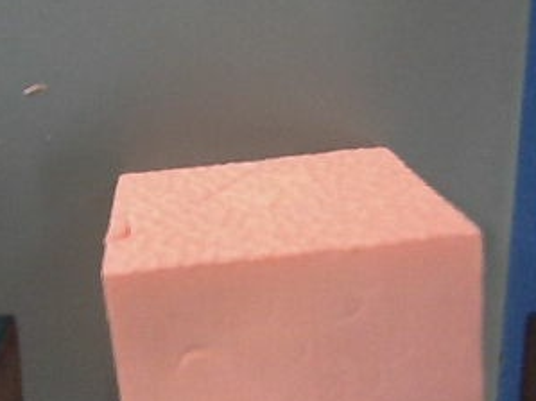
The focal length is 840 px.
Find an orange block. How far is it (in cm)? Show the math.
Pixel: (294, 298)
Edge pixels: (117, 370), (480, 355)
Apparent size = sqrt((480 - 117)^2 + (370 - 355)^2) = 363 px
Actual size: about 5.6 cm
Depth = focal length * actual size / apparent size = 840 * 5.6 / 363 = 13.0 cm
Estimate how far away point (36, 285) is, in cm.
19.0
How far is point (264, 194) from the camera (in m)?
0.159
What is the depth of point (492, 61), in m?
0.184
